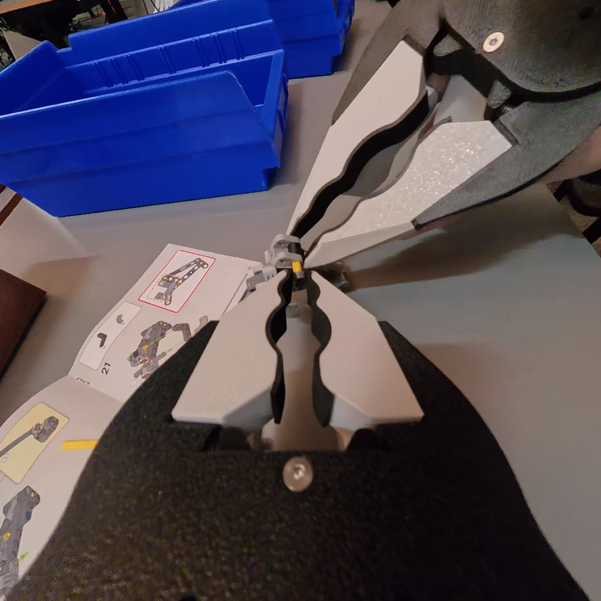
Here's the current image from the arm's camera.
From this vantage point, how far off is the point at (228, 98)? ~7.2 inches.
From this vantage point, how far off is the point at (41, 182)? ~10.0 inches.
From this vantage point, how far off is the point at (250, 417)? ~2.6 inches.
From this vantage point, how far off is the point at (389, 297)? ~7.1 inches.
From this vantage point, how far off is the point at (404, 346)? ~3.4 inches.
